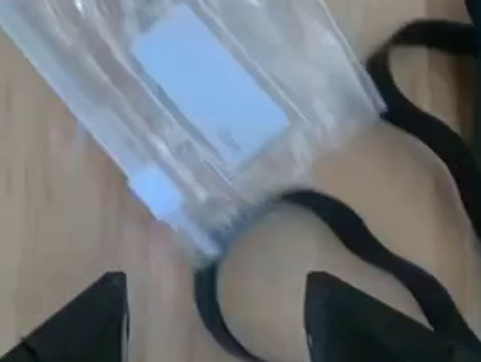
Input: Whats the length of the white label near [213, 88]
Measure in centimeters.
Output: Around 5.3 centimeters.
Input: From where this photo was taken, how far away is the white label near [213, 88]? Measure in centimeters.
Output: Around 17.6 centimeters.
